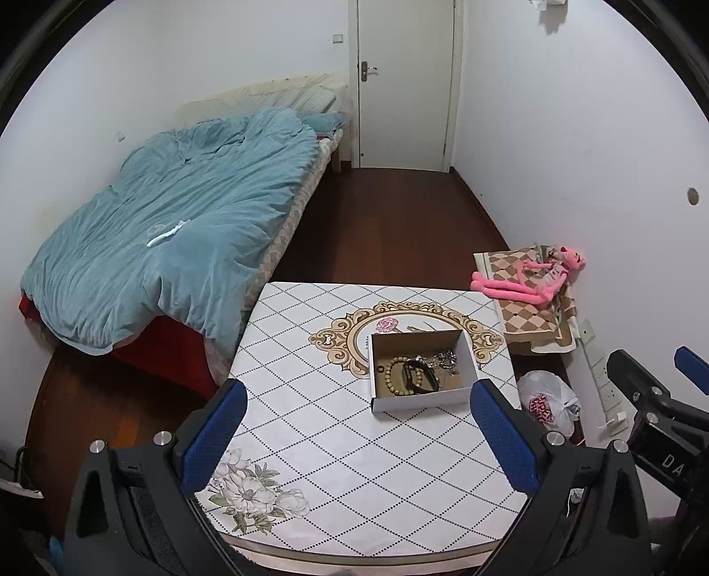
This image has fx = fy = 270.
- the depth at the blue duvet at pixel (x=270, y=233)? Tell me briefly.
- 73 cm from the camera.
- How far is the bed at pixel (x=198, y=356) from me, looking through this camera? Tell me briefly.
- About 58 cm from the camera.
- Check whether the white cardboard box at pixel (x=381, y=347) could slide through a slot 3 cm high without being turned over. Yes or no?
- no
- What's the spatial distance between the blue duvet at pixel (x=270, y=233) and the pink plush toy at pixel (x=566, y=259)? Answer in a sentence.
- My estimate is 103 cm.
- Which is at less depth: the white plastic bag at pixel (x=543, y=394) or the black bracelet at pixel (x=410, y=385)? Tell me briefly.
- Going with the black bracelet.
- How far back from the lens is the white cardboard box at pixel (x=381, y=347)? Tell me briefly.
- Roughly 51 cm from the viewpoint.
